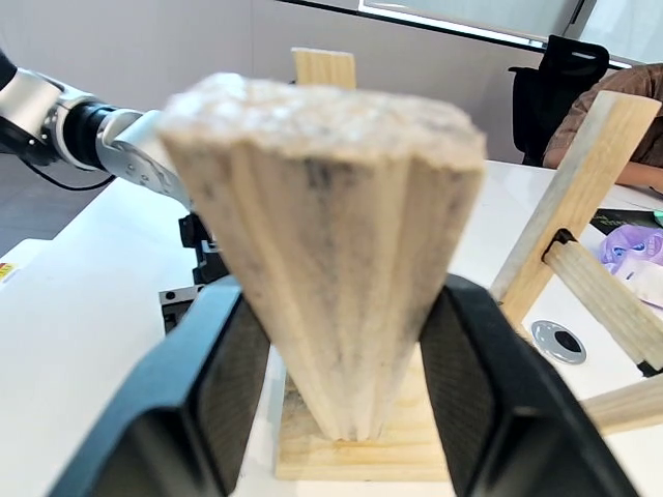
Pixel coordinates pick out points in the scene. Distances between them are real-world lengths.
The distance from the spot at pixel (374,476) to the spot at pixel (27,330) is 30.1 cm.
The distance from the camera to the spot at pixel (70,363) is 24.5 cm.
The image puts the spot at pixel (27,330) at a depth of 26.1 cm.
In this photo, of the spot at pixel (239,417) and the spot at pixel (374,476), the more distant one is the spot at pixel (374,476).
